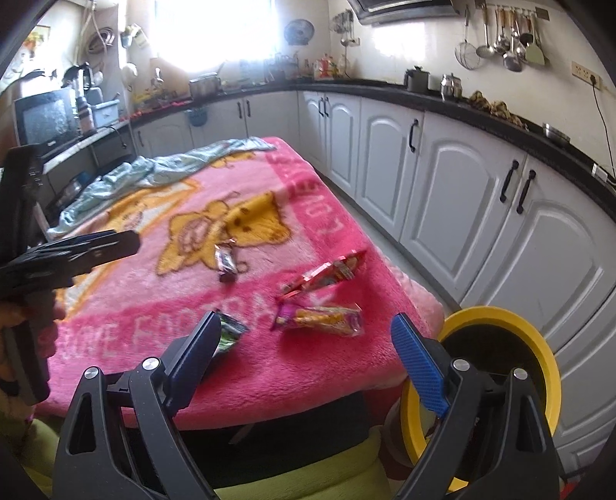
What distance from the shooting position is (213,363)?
0.640 feet

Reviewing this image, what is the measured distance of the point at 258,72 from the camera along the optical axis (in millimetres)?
1667

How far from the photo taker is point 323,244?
0.32m

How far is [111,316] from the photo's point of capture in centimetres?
22.5

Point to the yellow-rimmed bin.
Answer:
(547, 369)

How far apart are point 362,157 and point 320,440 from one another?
3.816 ft

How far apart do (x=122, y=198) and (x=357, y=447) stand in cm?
71.0

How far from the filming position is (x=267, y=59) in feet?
5.25

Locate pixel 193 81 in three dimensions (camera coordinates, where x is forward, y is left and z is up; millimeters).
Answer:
(1218, 804, 1230)

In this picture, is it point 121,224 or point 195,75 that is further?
point 195,75

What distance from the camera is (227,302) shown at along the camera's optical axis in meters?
0.25

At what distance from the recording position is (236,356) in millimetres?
202

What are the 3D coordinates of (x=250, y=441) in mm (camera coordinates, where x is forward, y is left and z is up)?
(171, 54, -184)

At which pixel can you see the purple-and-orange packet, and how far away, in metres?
(320, 317), 0.209 metres

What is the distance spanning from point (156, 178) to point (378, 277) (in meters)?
0.59

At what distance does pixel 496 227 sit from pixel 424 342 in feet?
2.20

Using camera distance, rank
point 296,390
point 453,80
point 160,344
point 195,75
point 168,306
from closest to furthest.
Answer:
point 296,390 < point 160,344 < point 168,306 < point 453,80 < point 195,75

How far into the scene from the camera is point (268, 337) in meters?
0.22

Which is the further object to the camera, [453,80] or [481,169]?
[453,80]

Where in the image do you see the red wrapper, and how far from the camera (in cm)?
(325, 275), 24.1 cm
